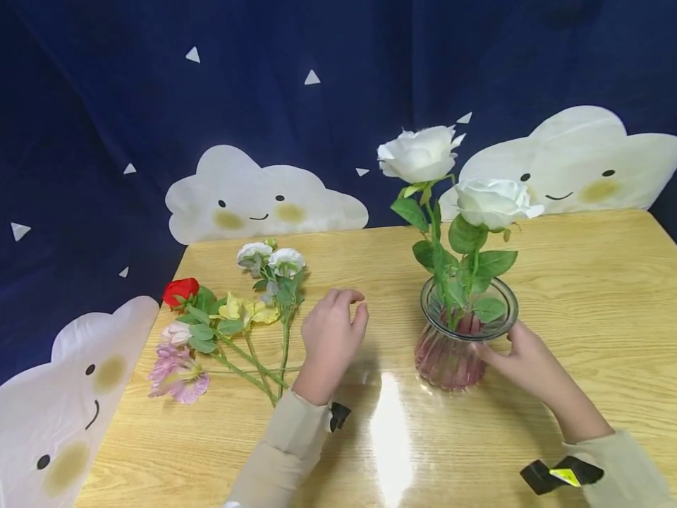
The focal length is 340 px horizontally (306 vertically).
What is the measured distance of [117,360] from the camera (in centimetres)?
58.0

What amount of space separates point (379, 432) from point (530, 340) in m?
0.27

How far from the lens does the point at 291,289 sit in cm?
61.8

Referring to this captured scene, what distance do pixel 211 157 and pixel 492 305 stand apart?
1.778 feet

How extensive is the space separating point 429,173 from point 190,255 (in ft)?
2.17

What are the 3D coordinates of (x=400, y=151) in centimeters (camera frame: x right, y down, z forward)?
(5.6, -10.3, 30.7)

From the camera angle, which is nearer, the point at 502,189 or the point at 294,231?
the point at 502,189

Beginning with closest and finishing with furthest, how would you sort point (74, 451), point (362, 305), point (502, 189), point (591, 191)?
point (502, 189) → point (362, 305) → point (74, 451) → point (591, 191)

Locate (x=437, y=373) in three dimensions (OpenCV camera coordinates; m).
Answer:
(0.141, 0.191, 0.489)

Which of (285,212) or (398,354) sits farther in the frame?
(285,212)

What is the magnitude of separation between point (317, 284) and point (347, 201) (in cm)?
19.7

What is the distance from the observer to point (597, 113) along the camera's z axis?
524mm

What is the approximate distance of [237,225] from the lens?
76.5cm

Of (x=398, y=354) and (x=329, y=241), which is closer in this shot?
(x=398, y=354)

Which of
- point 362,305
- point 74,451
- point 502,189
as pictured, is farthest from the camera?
point 74,451

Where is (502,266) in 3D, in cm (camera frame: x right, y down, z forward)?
(17.5, 1.5, 36.7)

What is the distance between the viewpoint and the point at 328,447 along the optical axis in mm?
496

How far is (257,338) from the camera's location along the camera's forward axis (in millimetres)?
622

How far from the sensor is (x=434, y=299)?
1.333 feet

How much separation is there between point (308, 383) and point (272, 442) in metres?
0.07

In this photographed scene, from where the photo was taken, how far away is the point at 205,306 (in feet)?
2.22

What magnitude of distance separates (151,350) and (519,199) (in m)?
0.68

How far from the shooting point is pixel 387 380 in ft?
1.78
